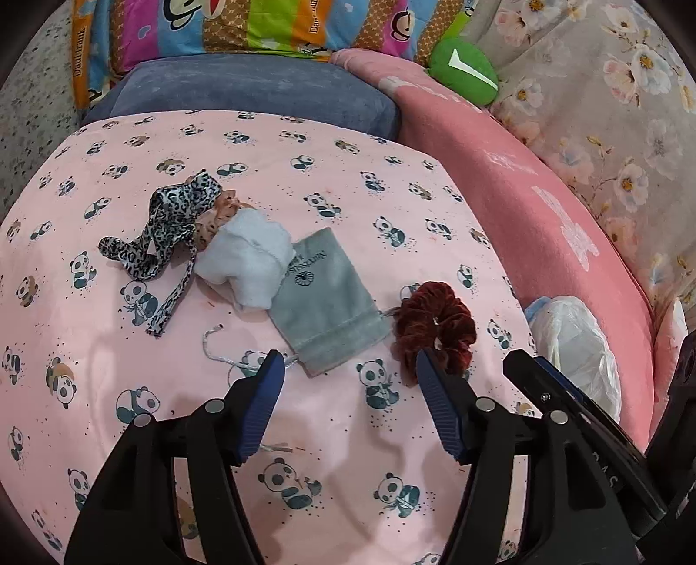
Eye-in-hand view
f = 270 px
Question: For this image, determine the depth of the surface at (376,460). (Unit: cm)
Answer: ~14.2 cm.

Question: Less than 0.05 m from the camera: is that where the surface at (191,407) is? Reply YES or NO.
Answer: NO.

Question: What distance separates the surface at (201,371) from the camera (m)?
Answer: ~0.138 m.

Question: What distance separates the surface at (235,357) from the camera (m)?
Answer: ~0.151 m.

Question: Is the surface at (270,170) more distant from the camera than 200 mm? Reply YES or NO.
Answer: YES.

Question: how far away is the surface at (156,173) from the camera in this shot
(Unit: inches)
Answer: ~8.1 in.

